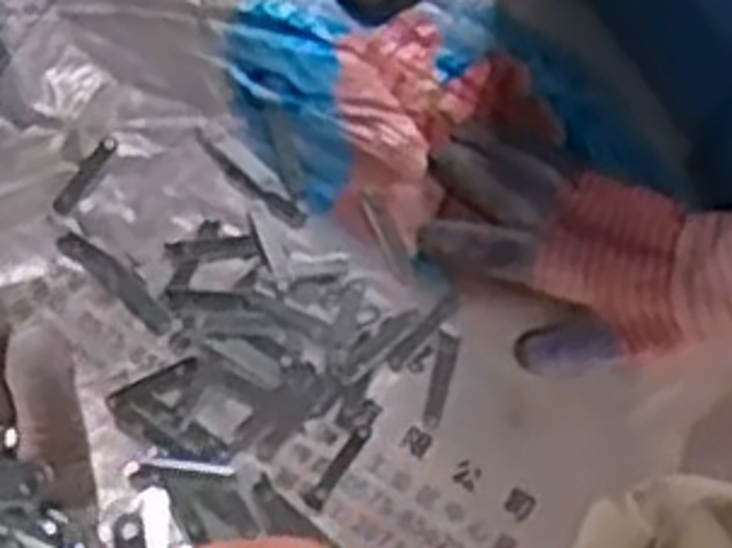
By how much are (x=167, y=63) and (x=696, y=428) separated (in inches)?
13.14

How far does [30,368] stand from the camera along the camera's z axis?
34.8cm

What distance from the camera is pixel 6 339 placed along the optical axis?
0.349 metres

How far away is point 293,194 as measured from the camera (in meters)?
0.827

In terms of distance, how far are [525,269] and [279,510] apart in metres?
0.170

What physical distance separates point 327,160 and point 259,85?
56mm

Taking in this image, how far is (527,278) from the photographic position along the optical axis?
794 mm

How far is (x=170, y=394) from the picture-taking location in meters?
0.794

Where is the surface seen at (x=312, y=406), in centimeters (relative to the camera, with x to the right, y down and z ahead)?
(-2.6, 6.6, 79.0)

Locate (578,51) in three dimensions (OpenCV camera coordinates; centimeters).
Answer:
(11.5, -12.1, 86.0)

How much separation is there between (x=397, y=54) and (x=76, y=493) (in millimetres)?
531

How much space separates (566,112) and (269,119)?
0.161 meters

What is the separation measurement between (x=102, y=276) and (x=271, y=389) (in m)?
0.106

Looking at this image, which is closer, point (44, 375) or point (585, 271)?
point (44, 375)

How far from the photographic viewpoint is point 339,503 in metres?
0.779

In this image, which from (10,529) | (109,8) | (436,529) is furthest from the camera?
(109,8)

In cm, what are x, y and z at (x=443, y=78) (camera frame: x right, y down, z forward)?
(4.2, -10.5, 85.1)

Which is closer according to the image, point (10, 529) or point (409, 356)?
point (10, 529)

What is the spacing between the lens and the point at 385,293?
80.7cm

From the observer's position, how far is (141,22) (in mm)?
848

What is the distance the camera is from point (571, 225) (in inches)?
31.54

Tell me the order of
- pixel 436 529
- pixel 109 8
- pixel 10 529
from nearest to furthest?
pixel 10 529, pixel 436 529, pixel 109 8
